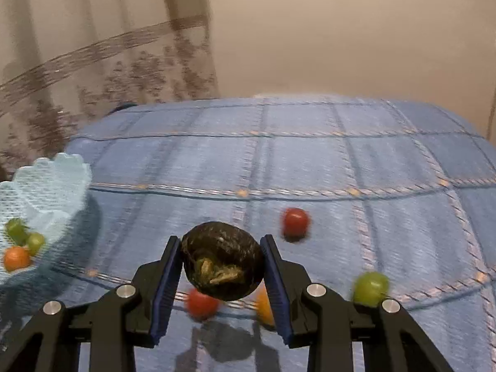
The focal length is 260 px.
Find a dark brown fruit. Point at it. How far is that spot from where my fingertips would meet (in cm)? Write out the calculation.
Where the fingertips would meet: pixel (223, 247), depth ≈ 12.9 cm
Dark brown fruit: pixel (224, 260), depth ≈ 9.9 cm
Ahead = object depth - fingertip depth = 9.9 - 12.9 = -3.0 cm
Right of the fingertips ≈ 0.0 cm
Down from the fingertips ≈ -0.3 cm
Total distance = √(ahead² + right² + down²) = √((-3.0)² + 0.0² + (-0.3)²) = 3.0 cm
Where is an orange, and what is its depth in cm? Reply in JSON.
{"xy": [17, 258], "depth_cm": 19.7}
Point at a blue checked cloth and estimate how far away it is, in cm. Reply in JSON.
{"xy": [403, 193], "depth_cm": 23.5}
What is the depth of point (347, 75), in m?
0.948
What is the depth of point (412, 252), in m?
0.180
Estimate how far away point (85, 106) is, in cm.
56.3
